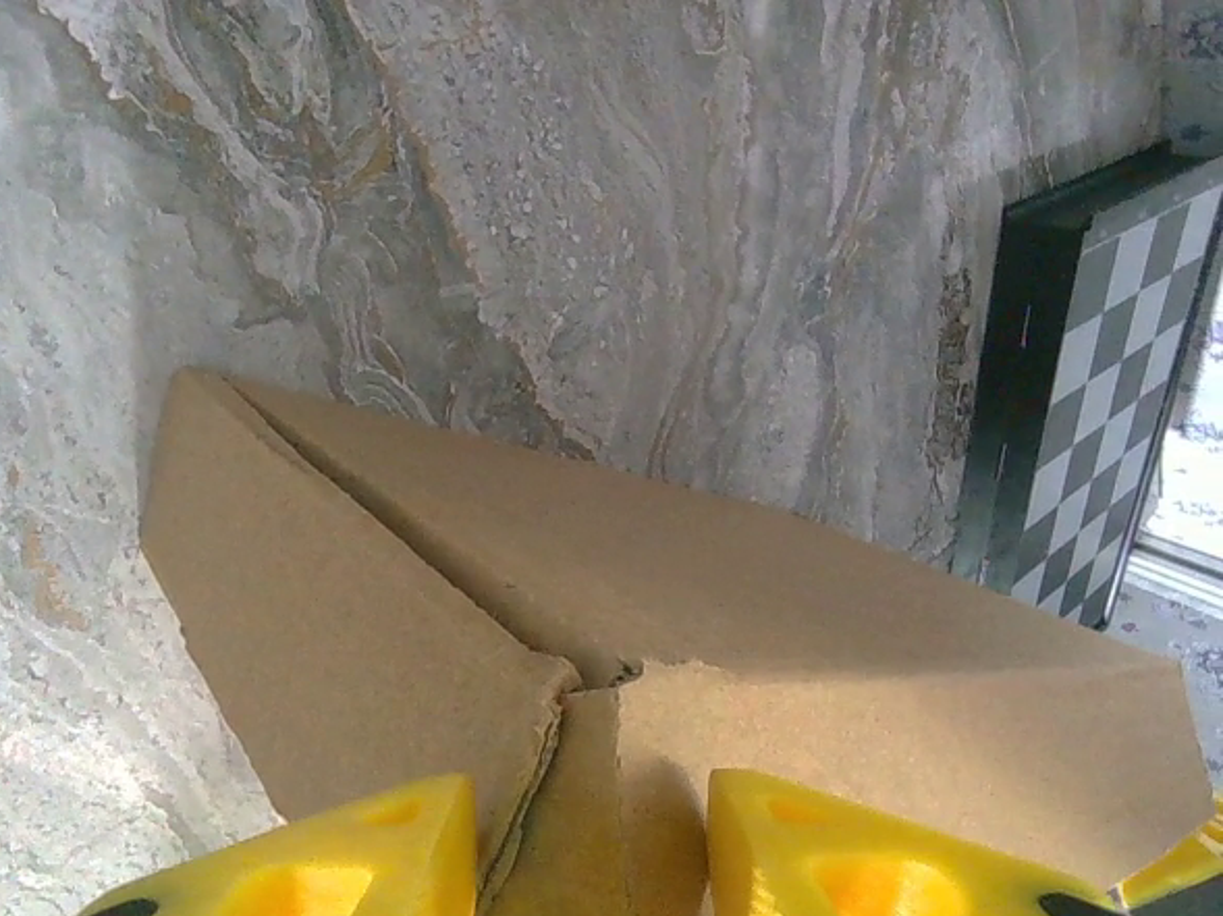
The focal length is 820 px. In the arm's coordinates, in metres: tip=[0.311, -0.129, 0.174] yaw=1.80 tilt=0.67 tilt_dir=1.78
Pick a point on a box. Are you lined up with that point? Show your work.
Box: pixel (408, 601)
Where the gripper would land if lowered vertically: (547, 774)
Error right in the image ≈ 0.003 m
Error up in the image ≈ 0.003 m
Image right, in the arm's axes = (cos(yaw), sin(yaw)) = (cos(1.80), sin(1.80)) = (-0.227, 0.974)
Image up, in the arm's axes = (-sin(yaw), cos(yaw)) = (-0.974, -0.227)
Move = error right × image right + error up × image up = 0.003 × (-0.227, 0.974) + 0.003 × (-0.974, -0.227) = (-0.004, 0.002) m
New position = tip + move = (0.311, -0.129) + (-0.004, 0.002) = (0.307, -0.127) m
Distance to move = √((-0.004)² + 0.002²) = 0.004 m
Lined up (within 0.02 m)? 0.004 < 0.02, so yes
